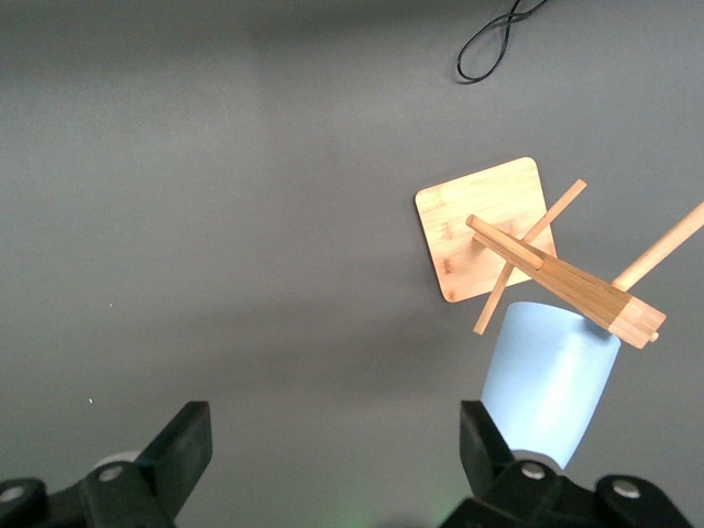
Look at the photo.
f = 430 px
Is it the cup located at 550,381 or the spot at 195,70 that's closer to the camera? Pretty sure it's the cup located at 550,381.
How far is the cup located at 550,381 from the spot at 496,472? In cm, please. Looks like 17.7 centimetres.
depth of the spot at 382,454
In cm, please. 65.5 centimetres, roughly.
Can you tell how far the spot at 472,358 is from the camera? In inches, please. Roughly 24.3 inches.
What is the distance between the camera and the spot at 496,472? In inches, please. Approximately 4.5 inches.
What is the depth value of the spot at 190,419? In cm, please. Somewhere near 13.6 centimetres.
